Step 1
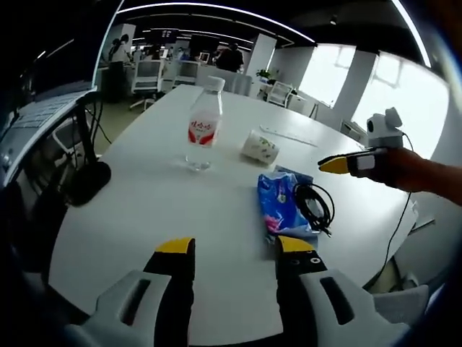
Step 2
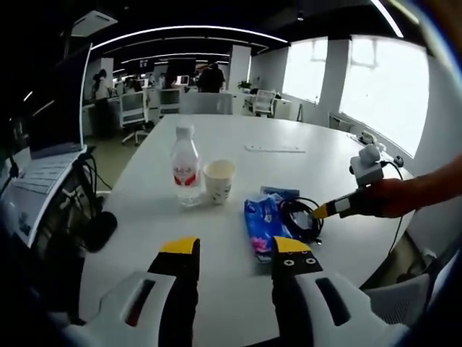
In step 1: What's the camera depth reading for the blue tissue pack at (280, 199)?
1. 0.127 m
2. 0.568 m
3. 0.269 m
3.
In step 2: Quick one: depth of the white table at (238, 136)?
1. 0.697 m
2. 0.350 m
1.
